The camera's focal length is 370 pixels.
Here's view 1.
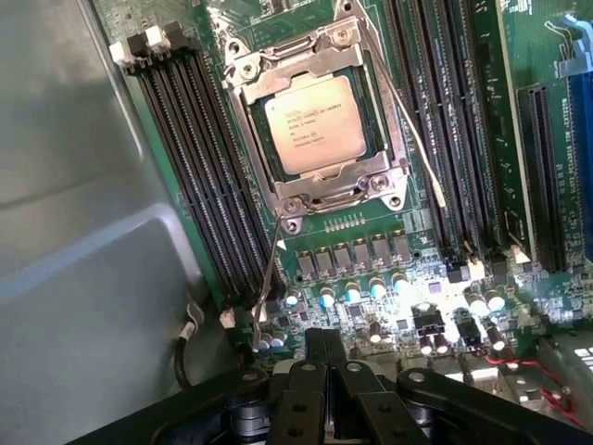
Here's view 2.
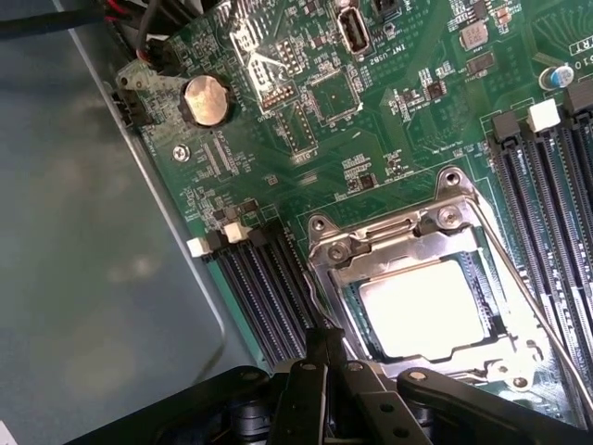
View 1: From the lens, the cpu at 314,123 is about 0.176 m away.
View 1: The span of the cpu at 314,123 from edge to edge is 0.043 m.
